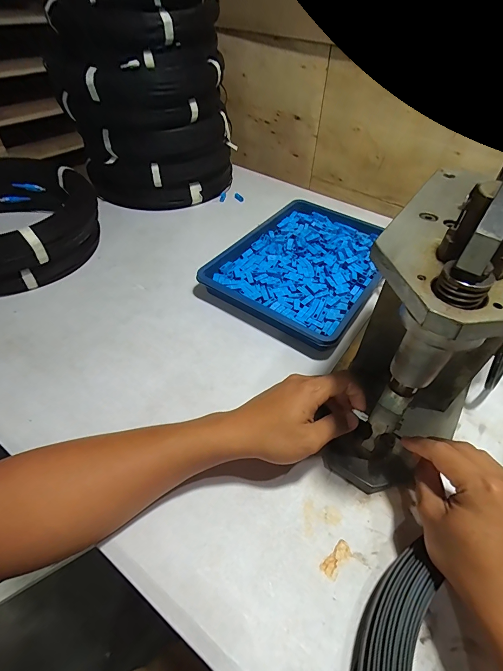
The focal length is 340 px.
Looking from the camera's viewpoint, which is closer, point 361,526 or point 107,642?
point 361,526

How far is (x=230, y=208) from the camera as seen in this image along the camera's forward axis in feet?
2.419

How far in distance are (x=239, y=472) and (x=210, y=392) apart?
10.8 centimetres

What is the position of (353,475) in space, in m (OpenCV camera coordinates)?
(0.105, 0.144, 0.338)

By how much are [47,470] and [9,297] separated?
13.46 inches

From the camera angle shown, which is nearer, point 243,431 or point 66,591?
point 243,431

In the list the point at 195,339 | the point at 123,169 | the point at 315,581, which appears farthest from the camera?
the point at 123,169

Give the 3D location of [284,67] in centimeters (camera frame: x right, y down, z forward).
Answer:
(7.5, -60.1, 78.1)

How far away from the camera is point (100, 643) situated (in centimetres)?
77.4

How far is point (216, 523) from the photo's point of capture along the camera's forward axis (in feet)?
1.026

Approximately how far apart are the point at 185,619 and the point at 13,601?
0.862 m

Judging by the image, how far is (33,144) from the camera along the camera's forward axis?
4.083 ft

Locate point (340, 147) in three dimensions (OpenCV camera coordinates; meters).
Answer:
(0.210, -0.439, 0.801)

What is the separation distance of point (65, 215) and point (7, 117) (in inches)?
35.12

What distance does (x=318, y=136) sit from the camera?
81.6 centimetres

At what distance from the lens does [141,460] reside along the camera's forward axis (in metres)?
0.293

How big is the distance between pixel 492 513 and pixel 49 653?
103.9cm

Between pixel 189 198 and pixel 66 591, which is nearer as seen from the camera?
pixel 189 198

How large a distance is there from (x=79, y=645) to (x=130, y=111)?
113.8 centimetres

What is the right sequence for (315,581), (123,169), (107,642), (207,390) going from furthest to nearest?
(107,642) > (123,169) > (207,390) > (315,581)

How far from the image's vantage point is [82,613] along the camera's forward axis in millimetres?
801

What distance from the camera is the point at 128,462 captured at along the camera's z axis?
0.293 meters

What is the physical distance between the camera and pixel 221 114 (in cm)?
67.1
